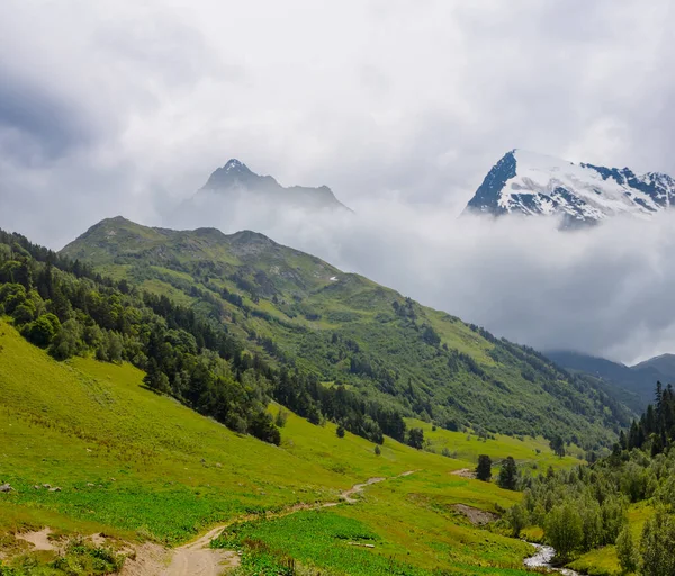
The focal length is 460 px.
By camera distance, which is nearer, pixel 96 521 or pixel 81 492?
pixel 96 521

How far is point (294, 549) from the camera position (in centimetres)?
3900

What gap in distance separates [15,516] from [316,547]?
24335 millimetres

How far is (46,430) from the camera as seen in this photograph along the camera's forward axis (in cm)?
7712

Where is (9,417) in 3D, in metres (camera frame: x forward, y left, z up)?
(76.56, 54.85, -21.73)

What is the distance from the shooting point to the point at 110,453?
74.9 meters

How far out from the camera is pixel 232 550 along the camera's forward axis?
37125 millimetres

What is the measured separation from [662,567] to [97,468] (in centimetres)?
7246

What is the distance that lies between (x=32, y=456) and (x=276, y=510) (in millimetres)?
35071

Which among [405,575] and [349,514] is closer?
[405,575]

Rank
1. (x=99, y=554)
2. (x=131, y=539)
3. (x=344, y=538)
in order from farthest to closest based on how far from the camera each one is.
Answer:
(x=344, y=538) > (x=131, y=539) > (x=99, y=554)

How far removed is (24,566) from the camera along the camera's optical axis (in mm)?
23719

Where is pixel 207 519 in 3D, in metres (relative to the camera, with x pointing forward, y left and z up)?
(50.66, 14.38, -25.58)

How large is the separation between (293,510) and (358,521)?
10635mm

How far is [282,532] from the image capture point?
4684 centimetres

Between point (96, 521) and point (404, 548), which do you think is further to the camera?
point (404, 548)

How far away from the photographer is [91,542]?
29.8m

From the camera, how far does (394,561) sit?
4319cm

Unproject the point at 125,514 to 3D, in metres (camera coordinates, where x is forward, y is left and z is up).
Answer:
(44.38, 20.56, -21.97)

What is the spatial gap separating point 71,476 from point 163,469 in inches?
690

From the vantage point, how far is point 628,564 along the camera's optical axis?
2665 inches

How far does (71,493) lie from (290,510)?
29663 mm

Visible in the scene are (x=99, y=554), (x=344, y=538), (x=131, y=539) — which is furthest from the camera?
(x=344, y=538)
